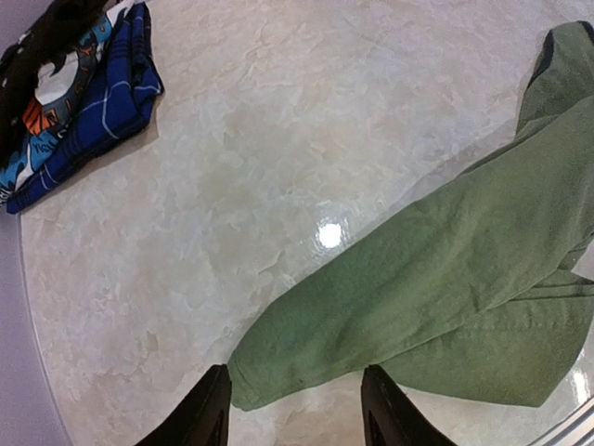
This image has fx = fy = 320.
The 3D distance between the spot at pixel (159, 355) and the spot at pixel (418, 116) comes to 327mm.
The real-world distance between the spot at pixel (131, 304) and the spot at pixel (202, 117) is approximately 199mm.
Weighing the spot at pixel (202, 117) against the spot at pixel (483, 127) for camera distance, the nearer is the spot at pixel (483, 127).
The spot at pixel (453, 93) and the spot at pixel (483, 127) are 46mm apart.
